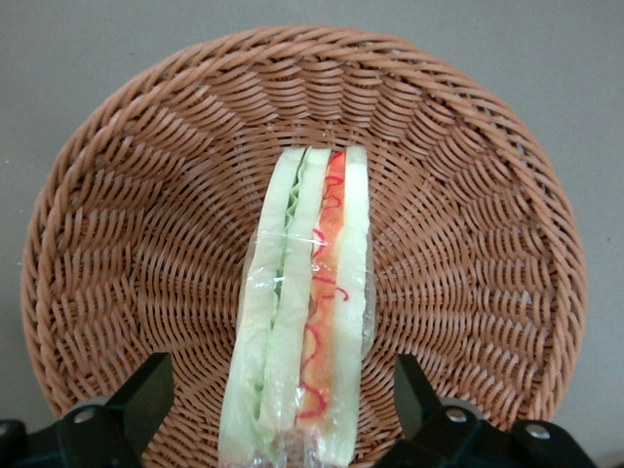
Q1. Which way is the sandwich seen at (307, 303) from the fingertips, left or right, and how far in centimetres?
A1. right: 0.9

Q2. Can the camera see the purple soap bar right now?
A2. No

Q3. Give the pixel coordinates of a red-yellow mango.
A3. Not in view

